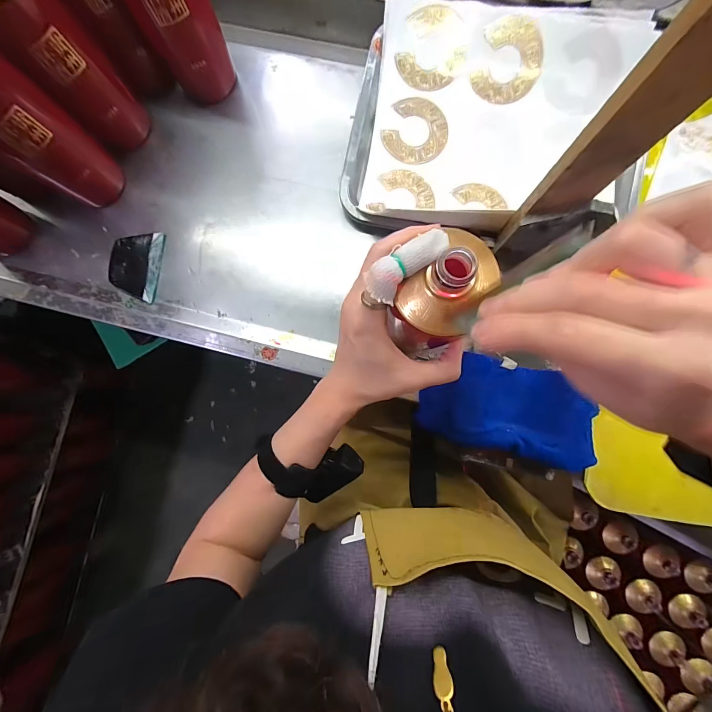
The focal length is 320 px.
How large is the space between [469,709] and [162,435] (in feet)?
3.74

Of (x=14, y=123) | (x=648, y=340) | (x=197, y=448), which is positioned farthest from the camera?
(x=197, y=448)

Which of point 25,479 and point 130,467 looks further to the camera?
point 130,467

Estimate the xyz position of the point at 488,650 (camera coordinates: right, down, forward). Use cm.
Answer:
(6.8, 15.0, 16.6)

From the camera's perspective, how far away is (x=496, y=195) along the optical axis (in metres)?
0.40

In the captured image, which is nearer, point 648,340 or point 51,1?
point 648,340

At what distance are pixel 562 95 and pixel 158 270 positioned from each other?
55.0 cm

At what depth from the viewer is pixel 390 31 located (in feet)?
1.31

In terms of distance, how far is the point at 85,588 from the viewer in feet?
3.09

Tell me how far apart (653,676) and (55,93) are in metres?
1.49

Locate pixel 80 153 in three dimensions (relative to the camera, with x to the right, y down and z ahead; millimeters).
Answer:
(-323, -238, 380)

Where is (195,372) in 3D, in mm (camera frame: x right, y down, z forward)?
(-542, 57, 1093)

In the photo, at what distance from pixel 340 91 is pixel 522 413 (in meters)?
0.47

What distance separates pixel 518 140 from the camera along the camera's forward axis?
1.317 ft

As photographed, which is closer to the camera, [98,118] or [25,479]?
[98,118]

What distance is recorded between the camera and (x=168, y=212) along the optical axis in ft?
1.42

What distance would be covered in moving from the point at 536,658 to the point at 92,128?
64.1 cm

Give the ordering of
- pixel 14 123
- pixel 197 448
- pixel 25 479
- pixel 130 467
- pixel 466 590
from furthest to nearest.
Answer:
pixel 197 448
pixel 130 467
pixel 25 479
pixel 14 123
pixel 466 590

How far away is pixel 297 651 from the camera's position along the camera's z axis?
0.417 ft

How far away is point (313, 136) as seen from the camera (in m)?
0.43

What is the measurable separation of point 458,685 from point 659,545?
933mm

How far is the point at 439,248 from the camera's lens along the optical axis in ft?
0.70

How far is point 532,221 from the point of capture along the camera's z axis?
304 mm
